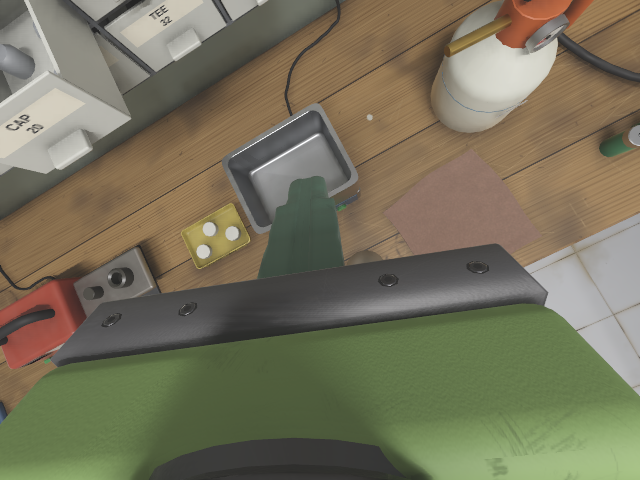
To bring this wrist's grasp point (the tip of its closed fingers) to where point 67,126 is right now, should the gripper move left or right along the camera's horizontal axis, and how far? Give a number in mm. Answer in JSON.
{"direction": "left", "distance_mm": 197}

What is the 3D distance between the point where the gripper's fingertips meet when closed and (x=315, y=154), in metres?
0.35

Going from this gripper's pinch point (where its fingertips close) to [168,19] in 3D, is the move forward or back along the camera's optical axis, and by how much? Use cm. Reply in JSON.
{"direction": "forward", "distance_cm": 11.0}

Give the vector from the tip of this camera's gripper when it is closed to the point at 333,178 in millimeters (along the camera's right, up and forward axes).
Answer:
(29, 79, 323)

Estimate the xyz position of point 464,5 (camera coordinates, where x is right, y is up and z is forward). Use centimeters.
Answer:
(27.2, 44.1, 54.5)

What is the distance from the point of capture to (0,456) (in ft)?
0.16

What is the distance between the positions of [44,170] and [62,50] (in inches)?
4.33

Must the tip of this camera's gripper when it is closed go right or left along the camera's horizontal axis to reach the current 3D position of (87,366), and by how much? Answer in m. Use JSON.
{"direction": "left", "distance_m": 0.044}

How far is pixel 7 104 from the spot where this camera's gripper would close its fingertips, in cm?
21.4

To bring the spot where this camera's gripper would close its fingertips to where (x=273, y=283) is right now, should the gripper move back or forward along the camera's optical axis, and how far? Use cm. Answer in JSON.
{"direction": "back", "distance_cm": 10.7}

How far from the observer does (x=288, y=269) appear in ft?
0.32

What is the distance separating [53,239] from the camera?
0.67 meters

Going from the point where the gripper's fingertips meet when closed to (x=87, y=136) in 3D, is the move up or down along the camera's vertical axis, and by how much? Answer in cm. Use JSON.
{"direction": "up", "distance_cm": 5.8}

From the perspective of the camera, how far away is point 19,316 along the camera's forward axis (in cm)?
56.0

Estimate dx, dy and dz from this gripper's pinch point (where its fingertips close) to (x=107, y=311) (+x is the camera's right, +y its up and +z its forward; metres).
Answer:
(-0.052, -0.047, -0.105)

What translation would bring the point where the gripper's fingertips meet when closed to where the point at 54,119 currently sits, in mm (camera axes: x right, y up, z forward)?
(-197, 64, 38)

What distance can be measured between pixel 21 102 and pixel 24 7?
0.527 ft

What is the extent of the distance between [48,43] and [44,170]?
0.11 m

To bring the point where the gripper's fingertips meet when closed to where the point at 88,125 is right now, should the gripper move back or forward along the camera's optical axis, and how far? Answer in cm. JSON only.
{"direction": "forward", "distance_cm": 5.8}

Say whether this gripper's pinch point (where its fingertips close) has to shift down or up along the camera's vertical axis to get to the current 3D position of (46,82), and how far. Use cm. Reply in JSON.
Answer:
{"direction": "up", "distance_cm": 7.7}
